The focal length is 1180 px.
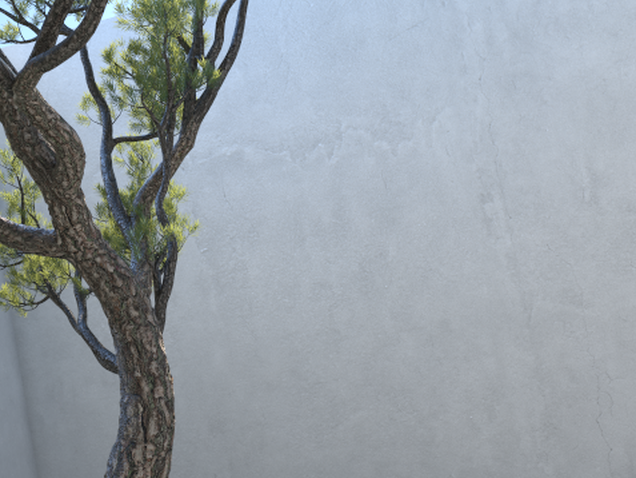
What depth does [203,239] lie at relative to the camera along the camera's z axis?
19.1 ft

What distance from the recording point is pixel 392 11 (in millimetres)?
5672

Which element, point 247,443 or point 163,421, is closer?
point 163,421

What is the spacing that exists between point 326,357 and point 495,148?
1.24 meters

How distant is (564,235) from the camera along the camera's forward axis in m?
5.47

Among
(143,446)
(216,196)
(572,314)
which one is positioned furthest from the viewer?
(216,196)

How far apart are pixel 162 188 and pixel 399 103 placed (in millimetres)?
2711

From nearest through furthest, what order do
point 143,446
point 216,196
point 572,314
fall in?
1. point 143,446
2. point 572,314
3. point 216,196

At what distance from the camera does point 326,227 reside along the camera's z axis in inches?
224

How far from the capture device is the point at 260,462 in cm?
570

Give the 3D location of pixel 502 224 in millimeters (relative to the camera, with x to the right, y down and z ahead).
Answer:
(829, -60, 5524)

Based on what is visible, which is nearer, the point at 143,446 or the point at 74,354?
the point at 143,446

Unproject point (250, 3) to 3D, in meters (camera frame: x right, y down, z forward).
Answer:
(-0.34, -1.15, 5.82)

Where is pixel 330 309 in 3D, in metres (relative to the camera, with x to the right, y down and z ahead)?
(0.05, 0.33, 5.67)

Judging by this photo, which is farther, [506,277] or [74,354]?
[74,354]

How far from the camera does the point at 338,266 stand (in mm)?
5666

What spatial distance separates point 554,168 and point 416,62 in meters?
0.80

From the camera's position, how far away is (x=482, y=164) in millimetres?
5554

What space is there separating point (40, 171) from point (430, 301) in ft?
10.2

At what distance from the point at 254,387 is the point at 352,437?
0.53 metres

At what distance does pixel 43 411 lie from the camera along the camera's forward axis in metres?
5.94

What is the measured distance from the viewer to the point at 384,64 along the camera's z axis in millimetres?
5667

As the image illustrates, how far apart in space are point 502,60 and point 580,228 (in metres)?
0.84
